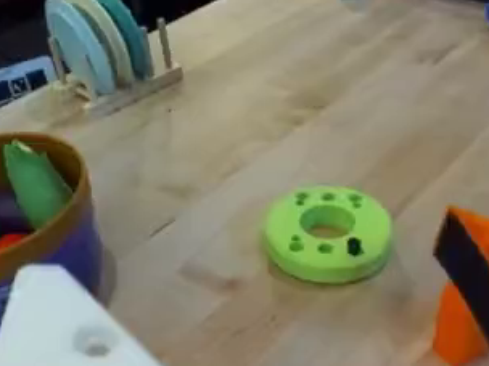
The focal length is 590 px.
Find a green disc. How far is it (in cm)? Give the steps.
Location: (327, 223)
Edge pixels: (264, 235), (391, 235)
Apparent span = 391 - 264 = 127 px
Actual span ≈ 8.5 cm
Distance from the camera = focal length * actual span / apparent span = 590 * 8.5 / 127 = 39.5 cm
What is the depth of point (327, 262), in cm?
38.4
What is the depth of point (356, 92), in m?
0.599
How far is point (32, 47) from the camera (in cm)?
167.6
